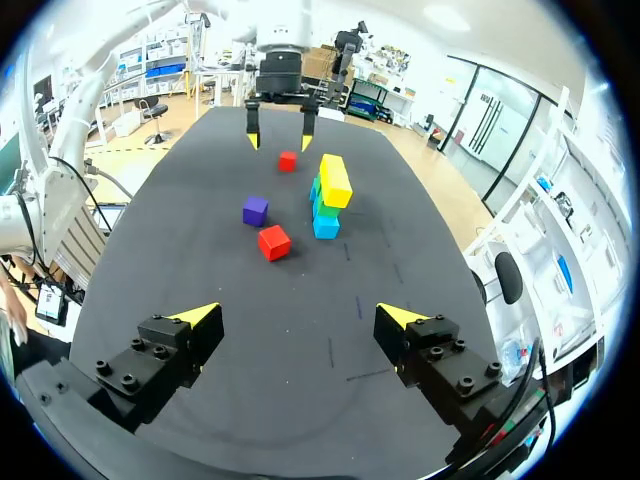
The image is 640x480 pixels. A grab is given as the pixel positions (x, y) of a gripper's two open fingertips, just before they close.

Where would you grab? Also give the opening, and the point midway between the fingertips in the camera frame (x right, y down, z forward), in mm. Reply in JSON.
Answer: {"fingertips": [[274, 162], [299, 166]], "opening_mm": 53, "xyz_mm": [-42, -144, 426]}

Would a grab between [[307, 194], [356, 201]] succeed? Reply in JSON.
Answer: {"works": true}

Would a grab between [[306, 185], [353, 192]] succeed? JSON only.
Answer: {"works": true}

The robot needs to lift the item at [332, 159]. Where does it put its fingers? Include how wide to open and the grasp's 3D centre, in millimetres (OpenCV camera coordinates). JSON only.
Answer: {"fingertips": [[303, 192], [354, 190]], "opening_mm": 85, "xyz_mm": [35, -61, 303]}

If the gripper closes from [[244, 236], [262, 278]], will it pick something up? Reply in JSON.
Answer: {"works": false, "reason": "misses"}

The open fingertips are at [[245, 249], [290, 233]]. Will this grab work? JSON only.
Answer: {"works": true}

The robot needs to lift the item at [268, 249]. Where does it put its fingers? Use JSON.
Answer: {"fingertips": [[259, 230], [285, 267]]}

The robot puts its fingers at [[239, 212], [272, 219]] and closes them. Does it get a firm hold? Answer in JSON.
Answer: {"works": true}

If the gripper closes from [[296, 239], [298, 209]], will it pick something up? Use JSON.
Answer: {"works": false, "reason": "misses"}

